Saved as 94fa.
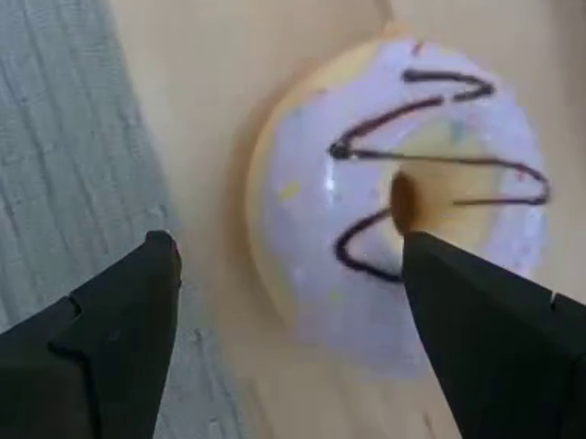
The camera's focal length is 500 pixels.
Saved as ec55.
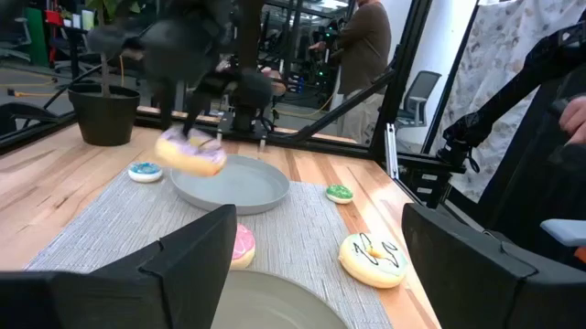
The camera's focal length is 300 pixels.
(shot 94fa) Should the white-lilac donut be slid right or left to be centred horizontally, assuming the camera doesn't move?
left
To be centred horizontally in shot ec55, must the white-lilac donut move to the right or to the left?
right
